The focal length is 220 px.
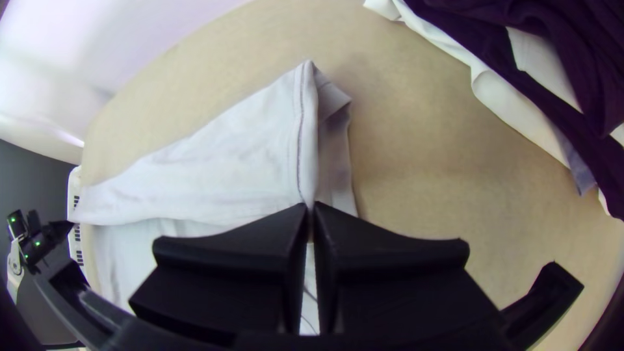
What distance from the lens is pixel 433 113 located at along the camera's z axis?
14.4cm

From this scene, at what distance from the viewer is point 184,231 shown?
0.18m

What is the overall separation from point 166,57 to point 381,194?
1.256 feet

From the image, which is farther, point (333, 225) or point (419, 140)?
point (419, 140)

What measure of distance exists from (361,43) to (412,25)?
0.05 metres

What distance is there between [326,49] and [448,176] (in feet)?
0.47

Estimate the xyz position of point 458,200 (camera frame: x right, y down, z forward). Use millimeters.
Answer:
(99, 35, 125)

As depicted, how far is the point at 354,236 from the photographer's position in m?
0.06

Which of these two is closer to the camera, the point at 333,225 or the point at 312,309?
the point at 333,225

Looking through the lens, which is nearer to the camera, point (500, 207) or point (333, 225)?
point (333, 225)

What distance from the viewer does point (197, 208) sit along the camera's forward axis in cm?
17.4

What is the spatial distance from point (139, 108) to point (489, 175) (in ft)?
1.52

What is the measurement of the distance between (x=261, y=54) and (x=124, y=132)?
1.028 ft

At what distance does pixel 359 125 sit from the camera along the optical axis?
0.16m

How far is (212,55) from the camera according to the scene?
0.24 metres

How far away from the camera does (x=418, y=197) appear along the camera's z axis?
13.5 centimetres

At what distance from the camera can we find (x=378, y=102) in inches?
6.29

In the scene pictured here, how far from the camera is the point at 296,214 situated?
8.2 cm

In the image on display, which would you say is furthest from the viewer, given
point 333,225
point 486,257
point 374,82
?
point 374,82

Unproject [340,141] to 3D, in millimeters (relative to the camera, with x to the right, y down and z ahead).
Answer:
(20, -6, 161)

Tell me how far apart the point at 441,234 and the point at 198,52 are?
1.103 ft

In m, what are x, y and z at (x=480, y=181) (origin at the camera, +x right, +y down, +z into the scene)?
(0.116, 0.023, 0.121)

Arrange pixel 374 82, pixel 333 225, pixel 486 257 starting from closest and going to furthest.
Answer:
pixel 333 225, pixel 486 257, pixel 374 82
